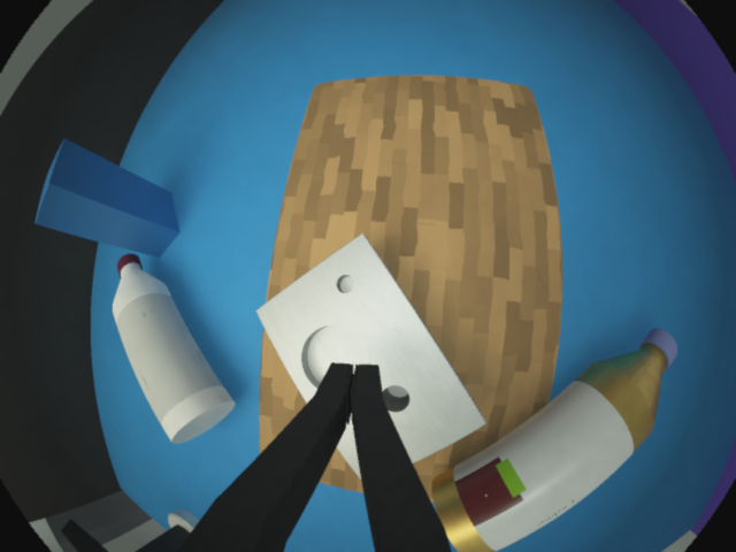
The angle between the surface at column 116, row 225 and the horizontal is 90°.
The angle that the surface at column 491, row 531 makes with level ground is 13°.
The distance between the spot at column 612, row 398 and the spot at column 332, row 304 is 7 inches.
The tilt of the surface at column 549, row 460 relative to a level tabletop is 46°.
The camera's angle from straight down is 14°.
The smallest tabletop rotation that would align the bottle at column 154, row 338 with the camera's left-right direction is 45°.
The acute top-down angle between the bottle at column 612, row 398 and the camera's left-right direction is 34°.
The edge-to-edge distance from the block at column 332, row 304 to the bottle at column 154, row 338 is 3 inches.
